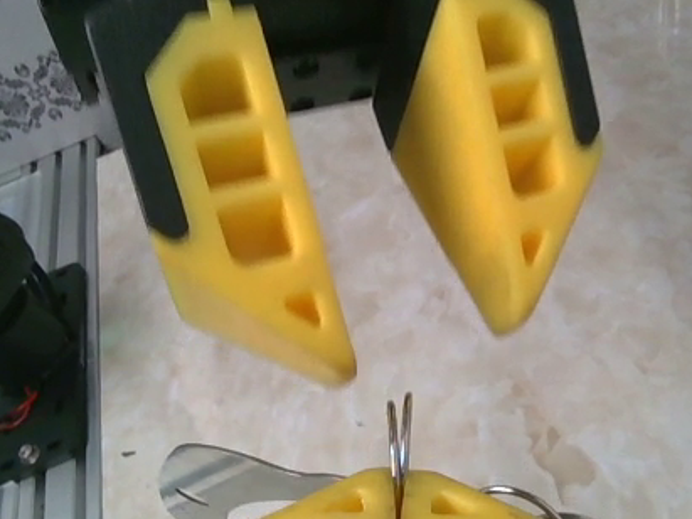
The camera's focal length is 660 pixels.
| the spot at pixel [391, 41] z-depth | 0.151m. |
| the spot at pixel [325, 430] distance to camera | 0.426m. |
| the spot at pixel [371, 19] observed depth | 0.150m. |
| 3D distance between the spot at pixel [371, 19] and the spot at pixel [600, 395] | 0.307m. |
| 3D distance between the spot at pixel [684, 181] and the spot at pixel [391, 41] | 0.399m. |
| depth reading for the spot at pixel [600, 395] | 0.384m. |
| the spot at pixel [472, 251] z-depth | 0.130m. |
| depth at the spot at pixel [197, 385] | 0.483m. |
